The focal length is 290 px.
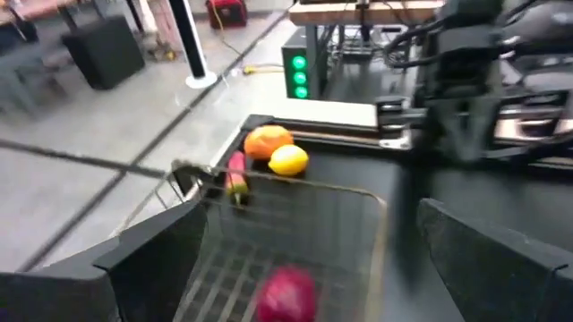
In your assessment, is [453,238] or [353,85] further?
[353,85]

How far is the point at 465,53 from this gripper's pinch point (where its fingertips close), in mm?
279

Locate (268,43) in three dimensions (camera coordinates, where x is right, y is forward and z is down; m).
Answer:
(-0.242, 3.474, -1.444)

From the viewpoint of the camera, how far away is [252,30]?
3900 millimetres

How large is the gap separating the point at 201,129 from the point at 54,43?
6.869ft

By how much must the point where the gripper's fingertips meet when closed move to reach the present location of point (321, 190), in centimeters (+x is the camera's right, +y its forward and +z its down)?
(4.8, 39.6, 2.9)

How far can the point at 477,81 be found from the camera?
1.011 feet

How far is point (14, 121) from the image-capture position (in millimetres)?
2672

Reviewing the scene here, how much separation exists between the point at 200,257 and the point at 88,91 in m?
3.35

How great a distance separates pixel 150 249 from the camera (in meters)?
0.07

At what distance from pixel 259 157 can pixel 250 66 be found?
2.69 metres

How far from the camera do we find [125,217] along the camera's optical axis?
163.8cm

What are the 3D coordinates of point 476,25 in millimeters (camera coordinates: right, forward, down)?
(211, 321, -154)

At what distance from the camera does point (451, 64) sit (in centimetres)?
30.5

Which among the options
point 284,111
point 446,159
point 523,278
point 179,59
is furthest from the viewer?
point 179,59

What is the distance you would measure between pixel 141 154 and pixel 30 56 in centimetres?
181.7

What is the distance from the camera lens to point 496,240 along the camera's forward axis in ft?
0.23

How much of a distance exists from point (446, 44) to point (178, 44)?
393.9 centimetres

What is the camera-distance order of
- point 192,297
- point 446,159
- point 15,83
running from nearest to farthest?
point 192,297, point 446,159, point 15,83

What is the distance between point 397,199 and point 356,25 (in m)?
1.17

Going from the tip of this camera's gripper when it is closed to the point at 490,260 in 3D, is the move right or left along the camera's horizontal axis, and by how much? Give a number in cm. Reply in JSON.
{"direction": "right", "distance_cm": 4.1}

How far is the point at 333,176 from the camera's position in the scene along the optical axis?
53.0 cm

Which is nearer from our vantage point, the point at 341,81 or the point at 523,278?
the point at 523,278

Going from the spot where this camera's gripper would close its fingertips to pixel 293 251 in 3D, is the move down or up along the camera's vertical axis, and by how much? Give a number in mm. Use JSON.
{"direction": "down", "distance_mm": 110}

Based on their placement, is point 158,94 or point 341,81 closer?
point 341,81

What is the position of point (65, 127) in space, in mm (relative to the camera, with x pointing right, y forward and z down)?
(-1942, 2505, -315)

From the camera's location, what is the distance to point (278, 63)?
9.852ft
